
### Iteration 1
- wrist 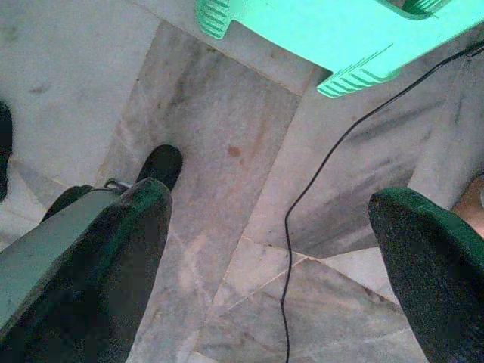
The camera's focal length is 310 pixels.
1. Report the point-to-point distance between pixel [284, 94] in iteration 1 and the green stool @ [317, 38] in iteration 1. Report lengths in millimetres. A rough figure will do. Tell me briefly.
About 202 mm apart.
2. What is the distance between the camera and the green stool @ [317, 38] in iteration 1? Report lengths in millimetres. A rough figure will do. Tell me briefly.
451 mm.

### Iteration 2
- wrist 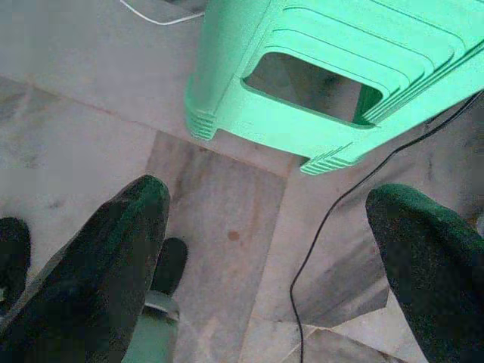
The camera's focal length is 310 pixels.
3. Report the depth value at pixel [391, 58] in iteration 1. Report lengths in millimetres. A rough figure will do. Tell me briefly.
Roughly 420 mm.
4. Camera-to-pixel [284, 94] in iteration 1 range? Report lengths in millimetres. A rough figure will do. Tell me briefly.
About 649 mm from the camera.
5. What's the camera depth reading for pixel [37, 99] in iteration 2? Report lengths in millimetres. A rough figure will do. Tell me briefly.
The camera is 661 mm from pixel [37, 99] in iteration 2.
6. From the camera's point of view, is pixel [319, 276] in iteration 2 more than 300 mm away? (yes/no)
Yes.
